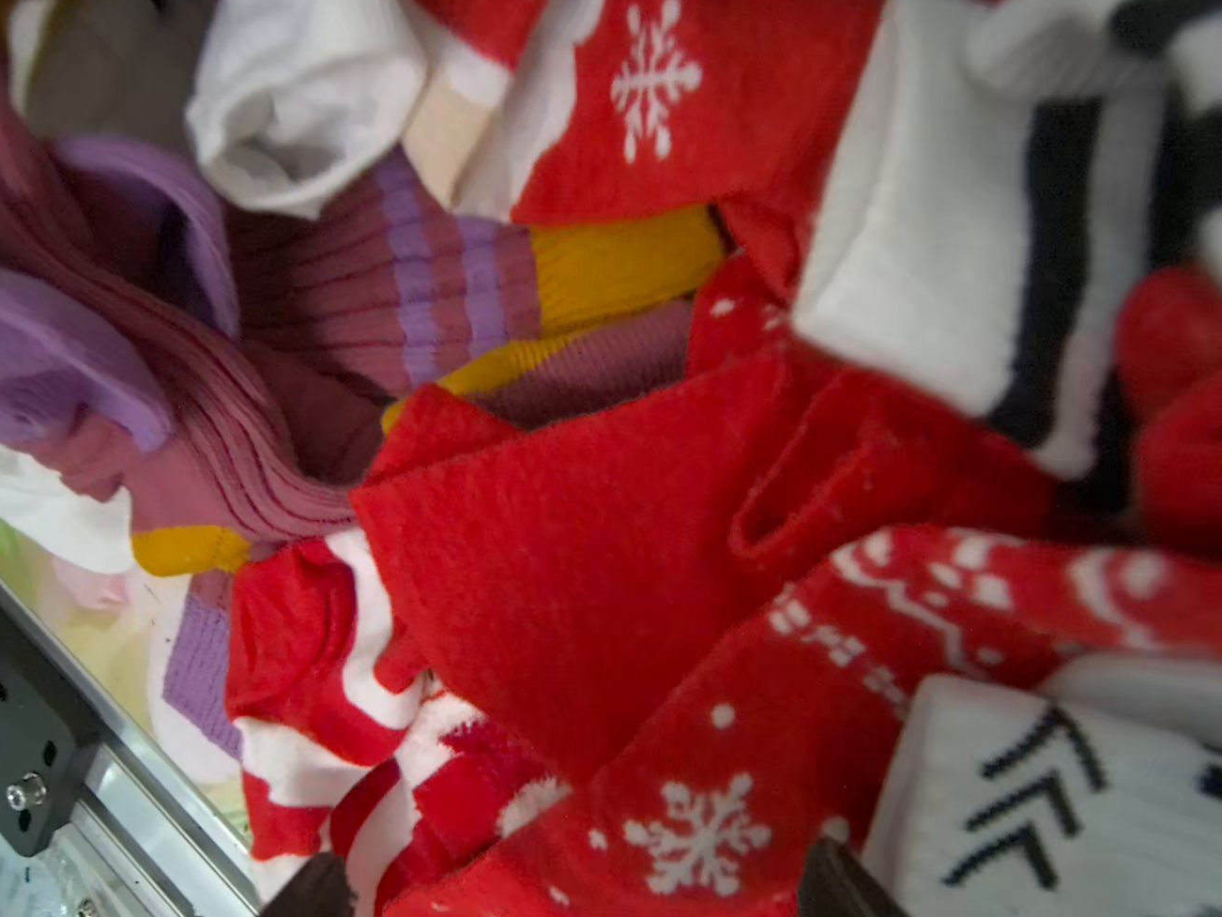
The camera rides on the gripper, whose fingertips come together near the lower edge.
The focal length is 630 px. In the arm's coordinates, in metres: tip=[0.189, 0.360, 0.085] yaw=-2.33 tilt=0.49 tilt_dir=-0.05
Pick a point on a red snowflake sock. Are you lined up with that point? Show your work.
Red snowflake sock: at (692, 852)
Going straight down, the gripper lands at: (588, 852)
Error right in the image ≈ 0.016 m
Error up in the image ≈ 0.002 m
Image right, in the arm's axes = (cos(yaw), sin(yaw)) = (cos(-2.33), sin(-2.33)) = (-0.688, -0.725)
Image up, in the arm's axes = (-sin(yaw), cos(yaw)) = (0.725, -0.688)
Move = error right · image right + error up · image up = 0.016 · (-0.688, -0.725) + 0.002 · (0.725, -0.688) = (-0.010, -0.013) m
New position = tip + move = (0.189, 0.360) + (-0.010, -0.013) = (0.179, 0.347) m
Length of the move = √((-0.010)² + (-0.013)²) = 0.016 m
Lined up (within 0.02 m)? 0.016 < 0.02, so yes
